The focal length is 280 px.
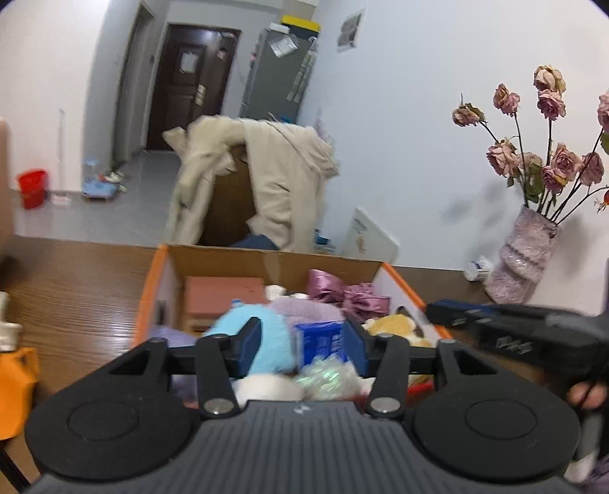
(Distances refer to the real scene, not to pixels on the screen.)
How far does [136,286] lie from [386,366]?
366 millimetres

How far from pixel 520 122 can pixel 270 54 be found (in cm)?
242.7

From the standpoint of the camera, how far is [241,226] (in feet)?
3.189

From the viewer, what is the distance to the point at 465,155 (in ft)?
2.633

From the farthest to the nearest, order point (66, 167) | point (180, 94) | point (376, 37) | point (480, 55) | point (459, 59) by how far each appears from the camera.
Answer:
point (180, 94) → point (66, 167) → point (376, 37) → point (459, 59) → point (480, 55)

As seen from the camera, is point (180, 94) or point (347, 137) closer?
point (347, 137)

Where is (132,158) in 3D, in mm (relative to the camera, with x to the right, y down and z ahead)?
(-2401, -1337, 3317)

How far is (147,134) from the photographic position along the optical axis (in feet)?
12.002

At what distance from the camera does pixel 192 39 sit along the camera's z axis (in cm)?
309.9

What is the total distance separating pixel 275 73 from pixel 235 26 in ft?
6.560

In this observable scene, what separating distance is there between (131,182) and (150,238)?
4.205 ft

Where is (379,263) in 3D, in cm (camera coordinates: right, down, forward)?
(11.9, 1.5, 43.6)

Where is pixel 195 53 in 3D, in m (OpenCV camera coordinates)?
(-1.611, -2.984, 3.239)

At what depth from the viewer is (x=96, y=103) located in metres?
1.789

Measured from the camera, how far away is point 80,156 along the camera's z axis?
5.864ft

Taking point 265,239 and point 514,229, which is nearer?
point 514,229

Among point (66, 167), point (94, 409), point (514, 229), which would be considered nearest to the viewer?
point (94, 409)

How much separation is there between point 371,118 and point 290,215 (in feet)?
2.750

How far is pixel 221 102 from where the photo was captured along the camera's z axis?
148.45 inches

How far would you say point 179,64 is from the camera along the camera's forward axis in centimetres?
326.1

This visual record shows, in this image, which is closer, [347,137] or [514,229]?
[514,229]

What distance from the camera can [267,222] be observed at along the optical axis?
37.30 inches

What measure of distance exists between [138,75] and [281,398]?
4063 mm
